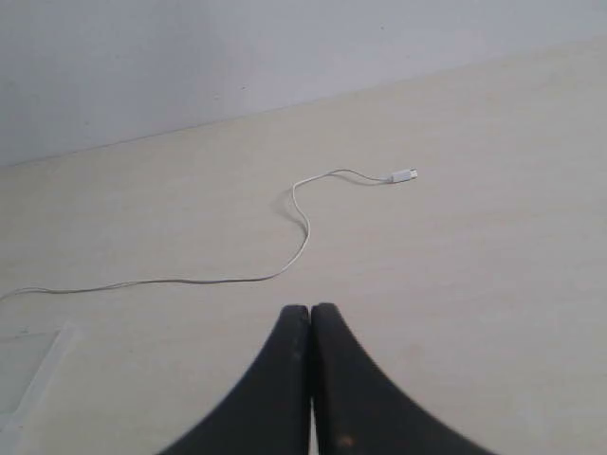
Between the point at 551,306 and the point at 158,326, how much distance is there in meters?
0.304

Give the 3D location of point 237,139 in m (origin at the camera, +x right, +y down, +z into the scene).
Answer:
(-0.092, -0.100, 0.671)

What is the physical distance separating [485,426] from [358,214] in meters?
0.229

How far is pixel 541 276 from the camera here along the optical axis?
35.0 cm

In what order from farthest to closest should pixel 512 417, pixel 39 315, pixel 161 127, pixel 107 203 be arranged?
pixel 161 127 → pixel 107 203 → pixel 39 315 → pixel 512 417

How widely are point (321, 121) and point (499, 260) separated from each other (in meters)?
0.353

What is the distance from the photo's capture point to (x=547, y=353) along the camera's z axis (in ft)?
0.985

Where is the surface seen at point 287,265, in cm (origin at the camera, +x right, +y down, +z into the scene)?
(-1.2, 5.1, 42.3)

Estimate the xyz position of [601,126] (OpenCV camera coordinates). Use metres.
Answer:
(0.314, -0.086, 0.494)

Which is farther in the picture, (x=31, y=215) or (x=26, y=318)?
(x=31, y=215)

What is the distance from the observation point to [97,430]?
32.7 cm

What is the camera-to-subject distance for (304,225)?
18.43 inches

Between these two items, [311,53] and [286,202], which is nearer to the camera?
[286,202]

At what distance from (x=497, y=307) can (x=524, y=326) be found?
2.2 centimetres

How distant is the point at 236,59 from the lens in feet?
2.274

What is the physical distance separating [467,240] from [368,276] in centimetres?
9.0

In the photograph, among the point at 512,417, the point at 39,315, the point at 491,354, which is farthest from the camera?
the point at 39,315

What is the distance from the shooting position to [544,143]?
49.0cm

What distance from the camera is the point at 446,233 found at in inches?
16.19

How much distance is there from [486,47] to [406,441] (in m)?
0.725

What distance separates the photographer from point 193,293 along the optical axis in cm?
42.1

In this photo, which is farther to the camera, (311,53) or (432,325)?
(311,53)

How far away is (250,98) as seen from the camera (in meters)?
0.730
